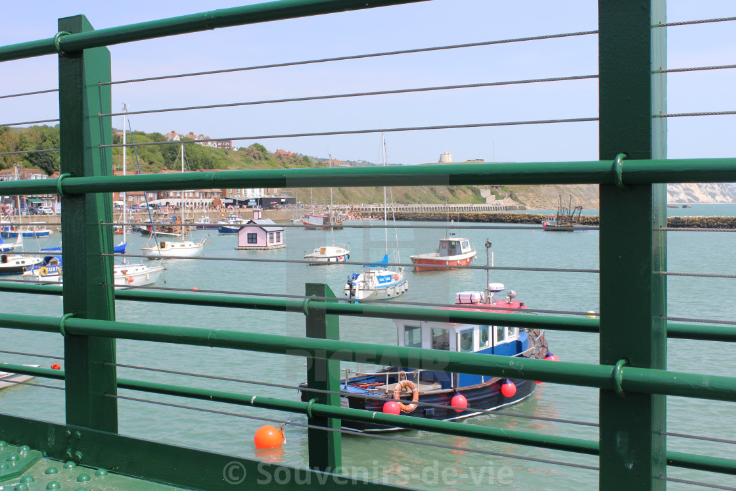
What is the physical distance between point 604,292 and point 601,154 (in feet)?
0.88

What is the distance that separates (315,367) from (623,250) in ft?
3.65

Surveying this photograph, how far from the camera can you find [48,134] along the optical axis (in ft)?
39.5

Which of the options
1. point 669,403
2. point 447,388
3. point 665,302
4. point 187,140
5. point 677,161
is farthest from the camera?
point 669,403

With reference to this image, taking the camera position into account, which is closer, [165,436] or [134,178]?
[134,178]

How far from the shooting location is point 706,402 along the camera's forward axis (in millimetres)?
14438

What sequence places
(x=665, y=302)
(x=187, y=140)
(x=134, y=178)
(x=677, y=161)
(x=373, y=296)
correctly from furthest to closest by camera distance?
(x=373, y=296) → (x=187, y=140) → (x=134, y=178) → (x=665, y=302) → (x=677, y=161)

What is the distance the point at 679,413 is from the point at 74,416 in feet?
46.3

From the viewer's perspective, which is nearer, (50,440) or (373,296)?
(50,440)

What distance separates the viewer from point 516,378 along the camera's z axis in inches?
48.9

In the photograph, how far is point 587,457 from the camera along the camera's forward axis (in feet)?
37.5

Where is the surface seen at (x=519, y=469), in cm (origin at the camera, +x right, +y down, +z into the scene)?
(262, 388, 1062)

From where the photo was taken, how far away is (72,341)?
1838 mm

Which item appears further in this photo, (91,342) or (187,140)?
(187,140)

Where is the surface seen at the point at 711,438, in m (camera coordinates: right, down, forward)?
(0.80, 0.45, 1.43)

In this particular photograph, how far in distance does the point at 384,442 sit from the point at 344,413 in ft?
35.9

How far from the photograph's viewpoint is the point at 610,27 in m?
1.18

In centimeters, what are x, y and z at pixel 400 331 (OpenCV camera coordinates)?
(57, 152, 1084)

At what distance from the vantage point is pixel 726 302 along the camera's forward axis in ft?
82.8

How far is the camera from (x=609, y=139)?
119cm

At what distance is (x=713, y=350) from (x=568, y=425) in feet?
25.1

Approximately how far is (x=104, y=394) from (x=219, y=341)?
24.2 inches

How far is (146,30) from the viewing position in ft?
5.58
